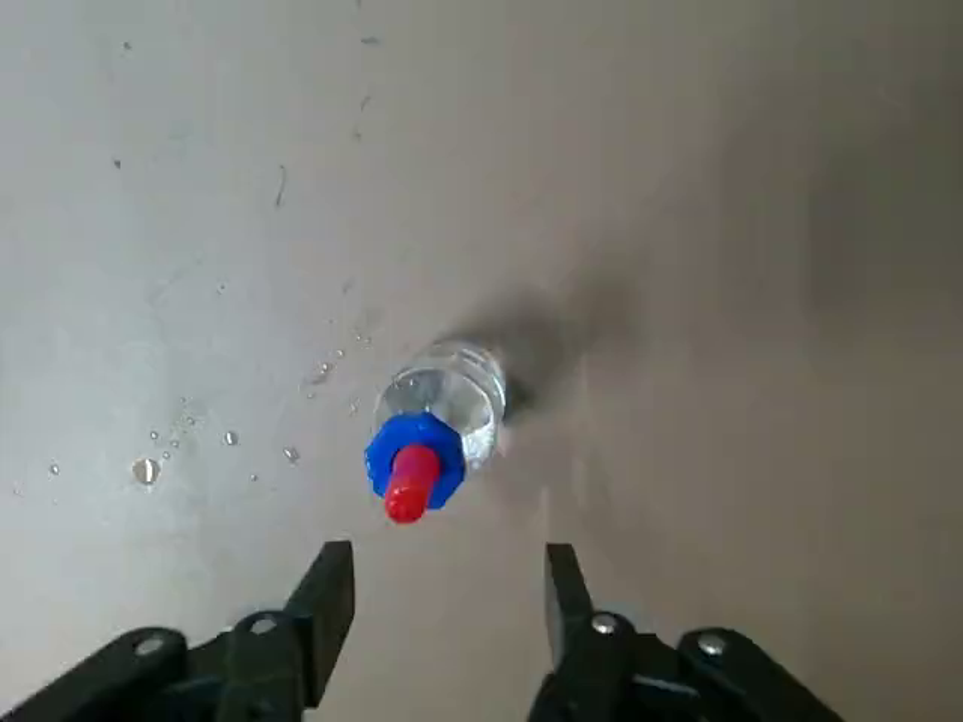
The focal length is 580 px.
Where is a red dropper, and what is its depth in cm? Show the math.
Location: (416, 467)
Edge pixels: (390, 479), (432, 489)
Apparent size = √((432 - 390)² + (489 - 479)²) = 43 px
True size ≈ 1.4 cm
Distance from the camera = focal length × true size / apparent size = 580 × 1.4 / 43 = 18.9 cm
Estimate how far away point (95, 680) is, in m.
0.090
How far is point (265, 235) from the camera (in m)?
0.297
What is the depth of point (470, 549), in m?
0.330
